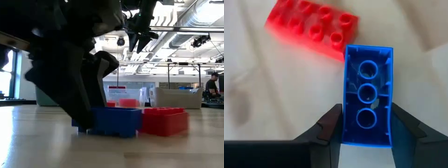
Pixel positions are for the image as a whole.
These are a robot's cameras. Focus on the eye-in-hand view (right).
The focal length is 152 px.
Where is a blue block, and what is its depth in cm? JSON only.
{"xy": [367, 93], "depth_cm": 10.0}
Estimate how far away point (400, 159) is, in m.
0.076
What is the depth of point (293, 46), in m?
0.125
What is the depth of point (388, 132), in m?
0.090
